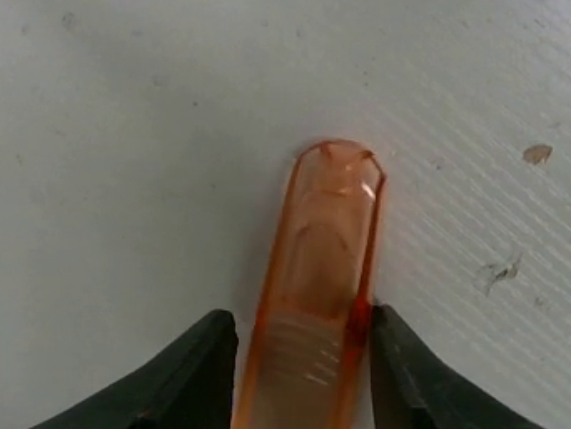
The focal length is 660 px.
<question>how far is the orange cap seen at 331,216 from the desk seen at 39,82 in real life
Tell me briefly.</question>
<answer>Straight line: 0.073m.</answer>
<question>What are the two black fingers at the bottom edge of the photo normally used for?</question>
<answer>They are used for gripping and picking up objects.</answer>
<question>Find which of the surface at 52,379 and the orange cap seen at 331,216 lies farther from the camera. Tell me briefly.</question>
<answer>Looks like the surface at 52,379.</answer>
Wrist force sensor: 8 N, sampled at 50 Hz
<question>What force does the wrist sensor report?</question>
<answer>The wrist sensor reports a force of 8 N.</answer>
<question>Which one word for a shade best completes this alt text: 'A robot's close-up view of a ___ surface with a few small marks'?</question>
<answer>White</answer>
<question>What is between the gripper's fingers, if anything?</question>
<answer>A see-through orange plastic object</answer>
